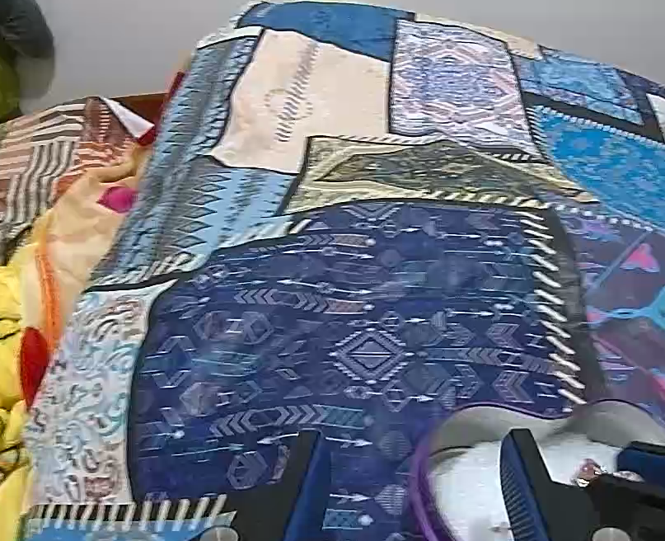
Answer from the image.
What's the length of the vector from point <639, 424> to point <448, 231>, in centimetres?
Roughly 14.4 cm.

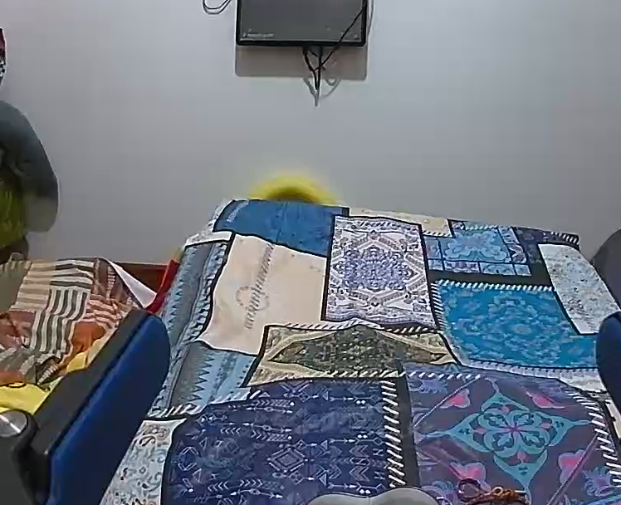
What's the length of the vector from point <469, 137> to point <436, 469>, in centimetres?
Roughly 137.3 cm.

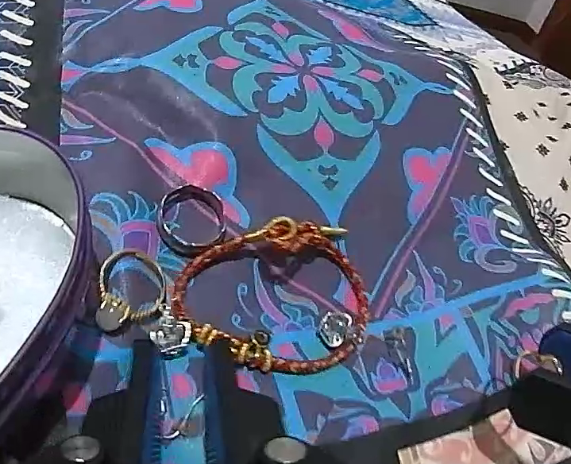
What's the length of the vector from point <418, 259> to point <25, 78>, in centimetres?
Roughly 15.9 cm.

